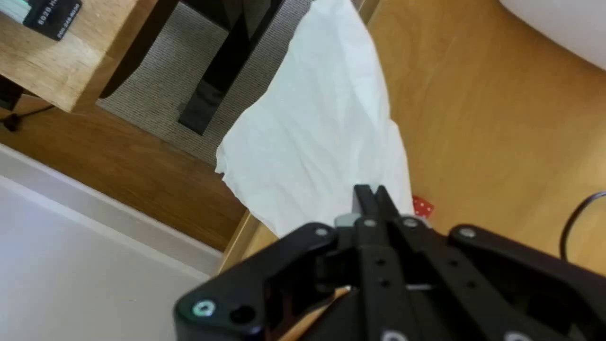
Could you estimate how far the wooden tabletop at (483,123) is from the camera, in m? about 0.294 m
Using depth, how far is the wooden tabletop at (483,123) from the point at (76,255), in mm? about 792 mm
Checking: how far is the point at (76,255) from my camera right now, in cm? about 72.6 cm
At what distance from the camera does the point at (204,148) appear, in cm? about 100.0 cm
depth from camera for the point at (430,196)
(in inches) about 11.6 in
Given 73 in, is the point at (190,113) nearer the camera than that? yes
